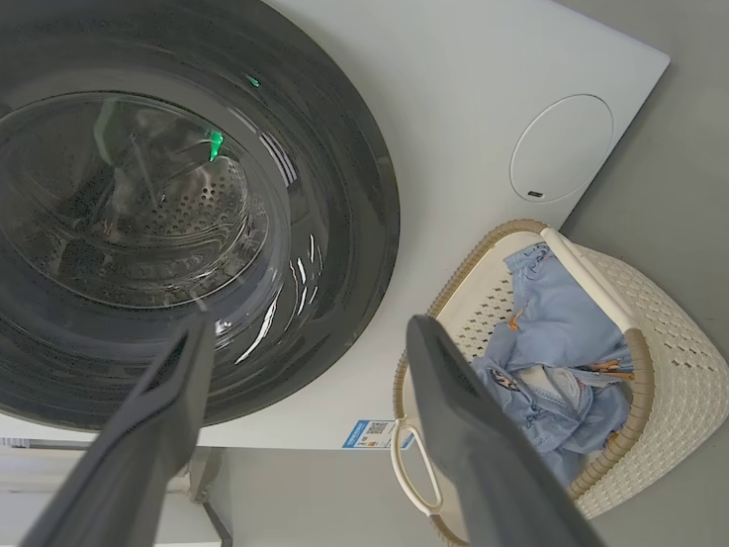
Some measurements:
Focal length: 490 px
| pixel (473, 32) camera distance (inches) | 15.1 |
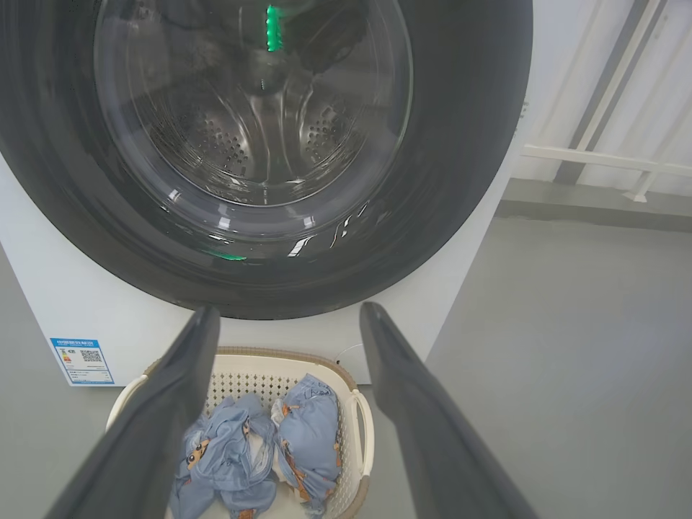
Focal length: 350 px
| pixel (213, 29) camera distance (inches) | 12.0 |
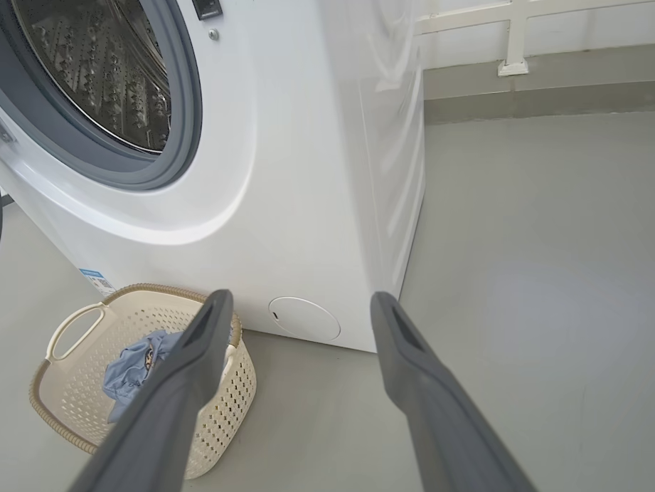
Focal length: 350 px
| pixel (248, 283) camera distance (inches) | 18.2 |
